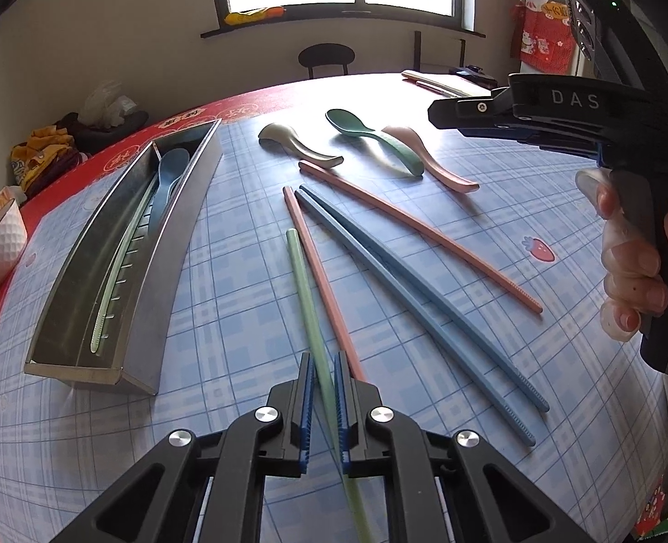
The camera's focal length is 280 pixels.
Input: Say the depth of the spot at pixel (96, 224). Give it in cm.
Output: roughly 16.5 centimetres
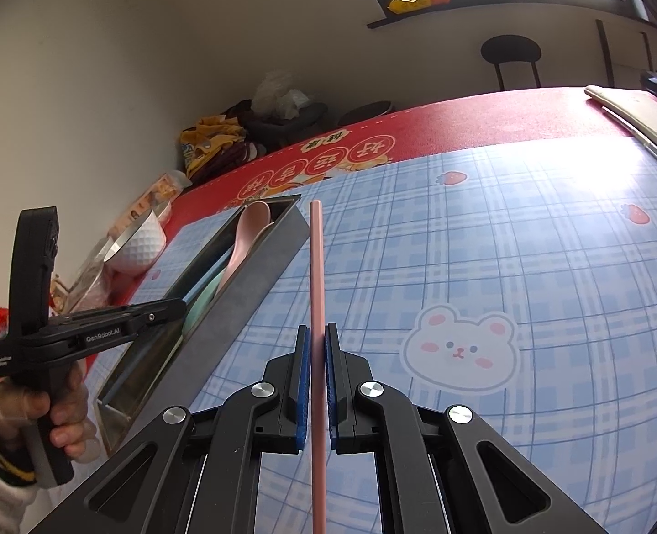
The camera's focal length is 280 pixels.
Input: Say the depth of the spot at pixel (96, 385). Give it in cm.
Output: roughly 27.6 centimetres
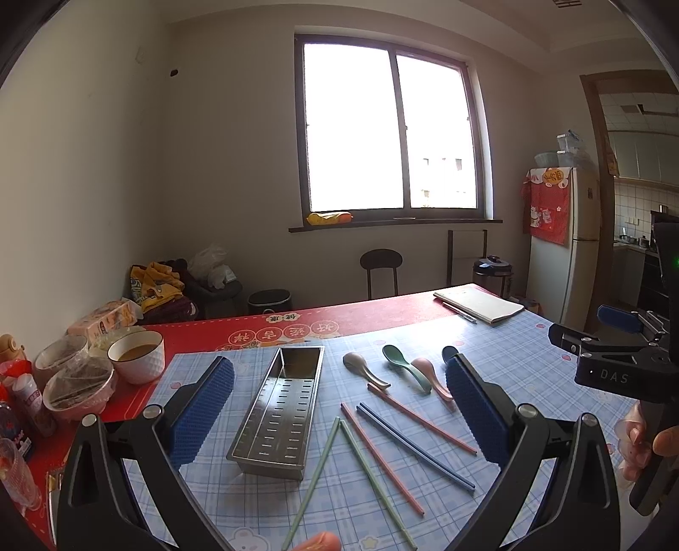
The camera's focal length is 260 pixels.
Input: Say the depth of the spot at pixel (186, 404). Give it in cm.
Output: roughly 7.3 centimetres
